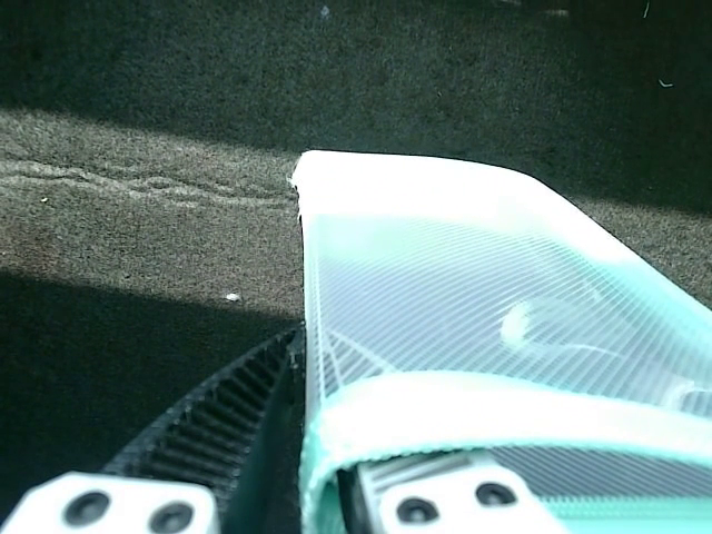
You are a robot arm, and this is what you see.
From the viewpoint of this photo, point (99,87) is 23.6 centimetres away.
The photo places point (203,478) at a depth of 8.2 centimetres.
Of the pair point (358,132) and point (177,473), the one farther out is point (358,132).
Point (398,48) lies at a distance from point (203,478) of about 22.1 centimetres.
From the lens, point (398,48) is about 24.7 centimetres away.
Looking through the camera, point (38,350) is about 25.4 centimetres away.
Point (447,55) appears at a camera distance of 24.9 centimetres.
